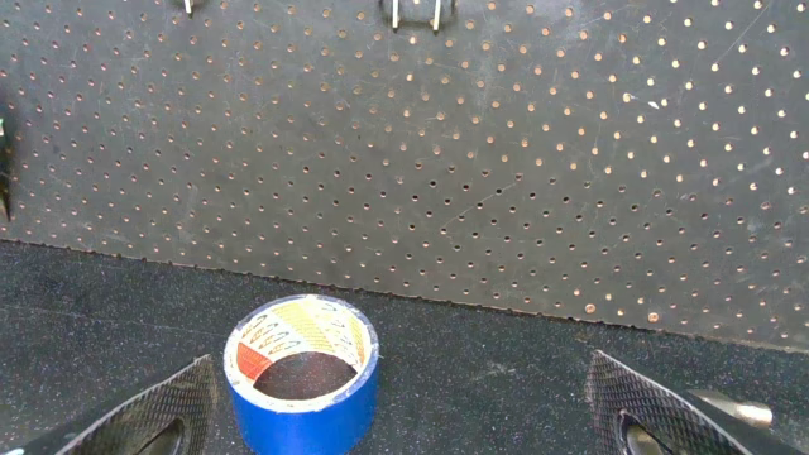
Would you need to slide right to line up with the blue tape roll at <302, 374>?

No.

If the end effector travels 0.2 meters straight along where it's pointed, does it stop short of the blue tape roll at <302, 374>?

No.

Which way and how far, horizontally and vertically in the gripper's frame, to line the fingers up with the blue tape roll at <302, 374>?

Left: 0.073 meters; down: 0.152 meters.

